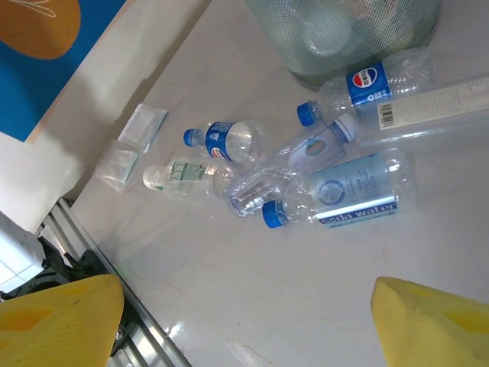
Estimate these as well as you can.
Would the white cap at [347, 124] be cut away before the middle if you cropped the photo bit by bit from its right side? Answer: yes
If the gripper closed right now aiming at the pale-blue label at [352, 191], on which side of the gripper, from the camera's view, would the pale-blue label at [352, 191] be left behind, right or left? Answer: right
